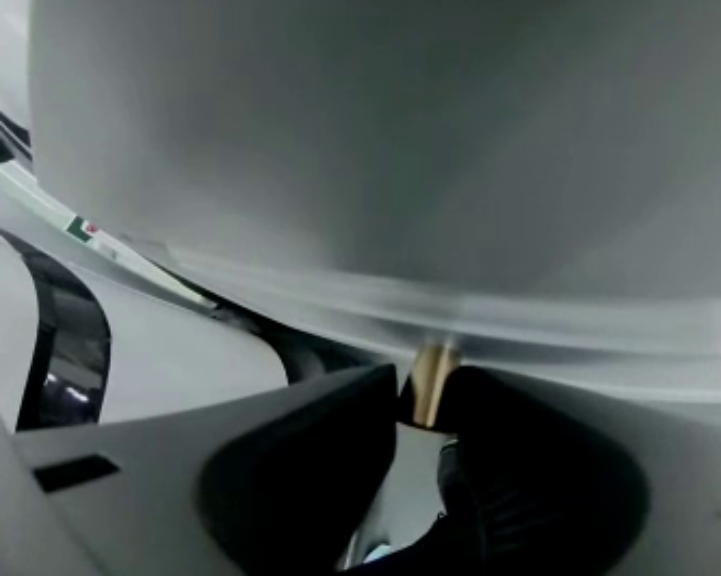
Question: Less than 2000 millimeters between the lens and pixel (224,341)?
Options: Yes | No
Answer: Yes

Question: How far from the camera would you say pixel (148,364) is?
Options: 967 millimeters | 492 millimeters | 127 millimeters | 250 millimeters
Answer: 492 millimeters

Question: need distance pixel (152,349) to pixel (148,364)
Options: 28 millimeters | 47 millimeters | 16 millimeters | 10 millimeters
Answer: 28 millimeters

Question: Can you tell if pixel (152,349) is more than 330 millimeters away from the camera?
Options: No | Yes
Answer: Yes

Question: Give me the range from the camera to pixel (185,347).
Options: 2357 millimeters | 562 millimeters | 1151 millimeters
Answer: 562 millimeters

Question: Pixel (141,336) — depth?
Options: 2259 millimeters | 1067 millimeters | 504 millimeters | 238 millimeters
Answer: 504 millimeters

